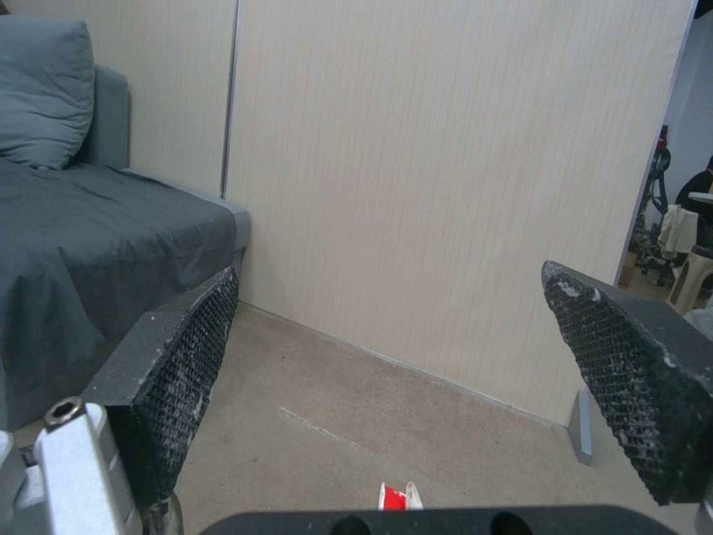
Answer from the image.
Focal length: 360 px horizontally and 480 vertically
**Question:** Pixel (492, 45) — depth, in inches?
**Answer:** 37 inches

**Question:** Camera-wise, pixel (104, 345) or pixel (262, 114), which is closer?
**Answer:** Pixel (104, 345)

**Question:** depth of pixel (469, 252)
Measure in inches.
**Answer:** 44 inches

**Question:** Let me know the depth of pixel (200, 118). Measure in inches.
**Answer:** 51 inches

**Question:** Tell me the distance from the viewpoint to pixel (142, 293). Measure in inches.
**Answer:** 34 inches

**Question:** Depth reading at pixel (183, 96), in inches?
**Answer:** 51 inches

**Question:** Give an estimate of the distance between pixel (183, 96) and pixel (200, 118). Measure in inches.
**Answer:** 3 inches

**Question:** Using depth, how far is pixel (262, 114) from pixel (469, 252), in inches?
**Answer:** 30 inches

